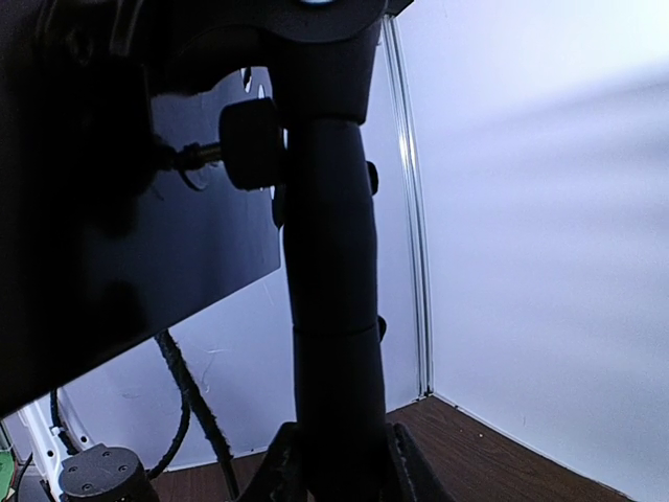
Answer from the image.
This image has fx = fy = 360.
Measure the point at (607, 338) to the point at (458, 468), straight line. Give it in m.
0.328
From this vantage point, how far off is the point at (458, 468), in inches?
20.1
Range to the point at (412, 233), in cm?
80.7
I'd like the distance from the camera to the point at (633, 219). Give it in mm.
355
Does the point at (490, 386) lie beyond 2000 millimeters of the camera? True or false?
False.
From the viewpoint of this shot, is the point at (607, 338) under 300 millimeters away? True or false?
False.
